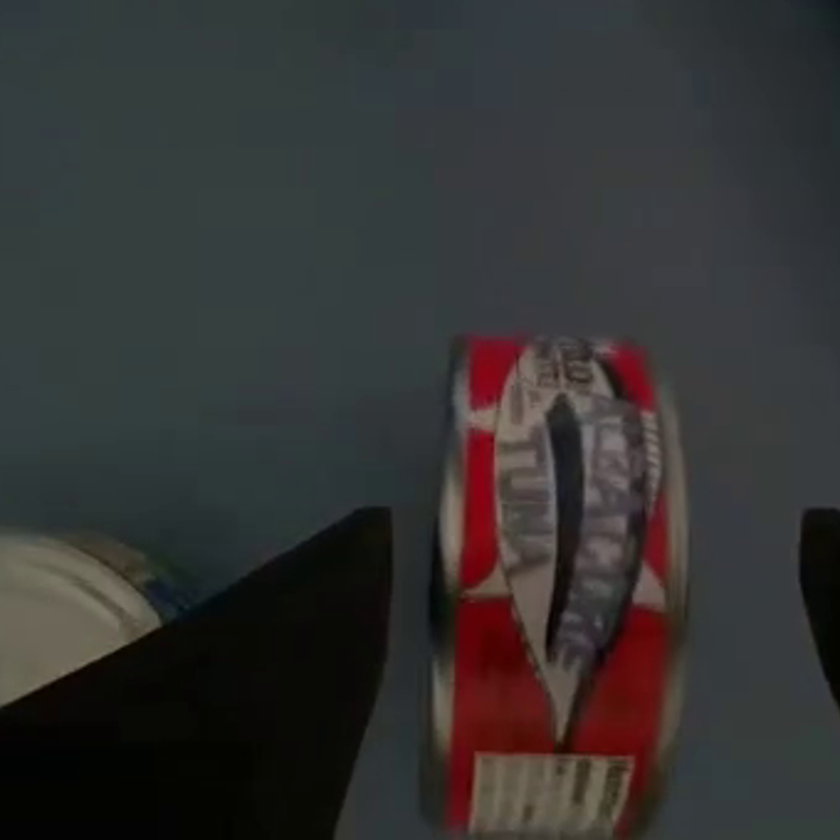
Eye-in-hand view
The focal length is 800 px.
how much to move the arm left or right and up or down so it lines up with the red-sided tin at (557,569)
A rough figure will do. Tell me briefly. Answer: Translate 6 mm left and 3 mm down.
